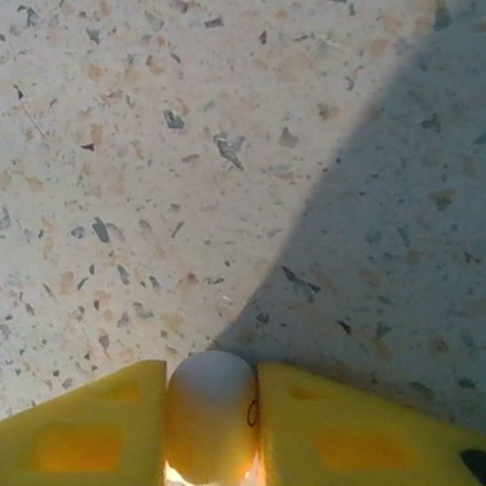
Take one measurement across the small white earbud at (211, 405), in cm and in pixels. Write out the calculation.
Actual span: about 1.9 cm
Endpoints: (211, 351), (211, 485)
Span in pixels = 485 - 351 = 134 px
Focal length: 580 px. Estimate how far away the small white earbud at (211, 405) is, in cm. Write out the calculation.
Depth = focal length * actual span / span in pixels = 580 * 1.9 / 134 = 8.2 cm
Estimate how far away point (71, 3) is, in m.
0.109
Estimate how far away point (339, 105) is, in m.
0.084
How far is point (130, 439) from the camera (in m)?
0.067
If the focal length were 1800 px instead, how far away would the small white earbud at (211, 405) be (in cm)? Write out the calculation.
Depth = focal length * actual span / span in pixels = 1800 * 1.9 / 134 = 25.5 cm
